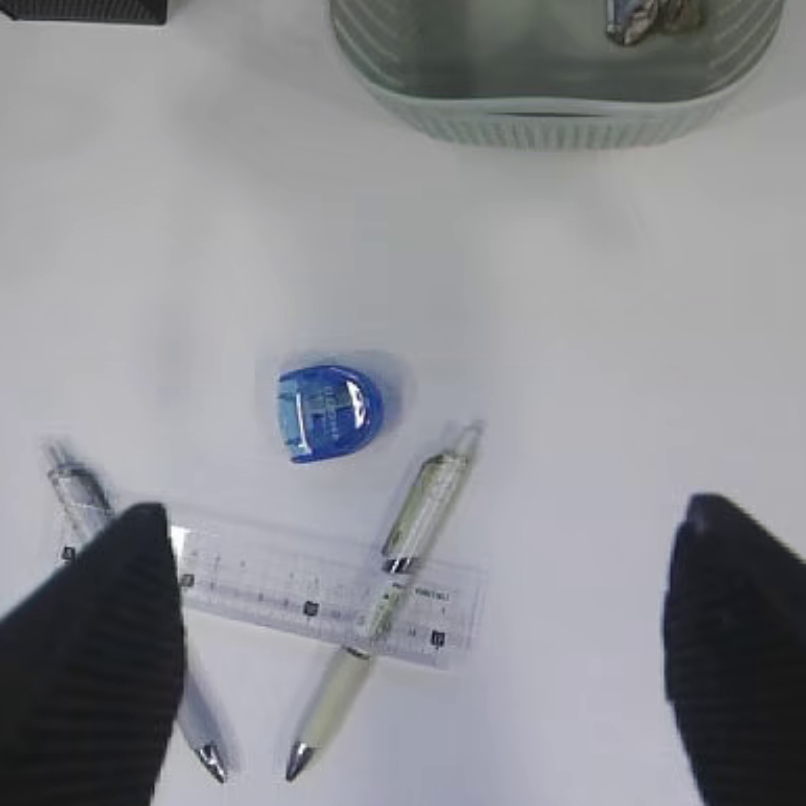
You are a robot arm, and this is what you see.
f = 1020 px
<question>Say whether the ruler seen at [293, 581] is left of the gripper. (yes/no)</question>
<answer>Yes</answer>
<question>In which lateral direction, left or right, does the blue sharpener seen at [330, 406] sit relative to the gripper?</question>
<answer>The blue sharpener seen at [330, 406]? left.</answer>
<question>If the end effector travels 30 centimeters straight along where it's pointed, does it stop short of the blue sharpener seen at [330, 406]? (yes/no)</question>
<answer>No</answer>
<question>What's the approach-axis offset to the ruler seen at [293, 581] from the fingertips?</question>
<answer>It's 22.8 centimeters.</answer>
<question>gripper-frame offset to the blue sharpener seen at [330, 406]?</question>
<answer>The gripper should go 2.9 centimeters to the left, 12.4 centimeters down and 24.8 centimeters forward.</answer>
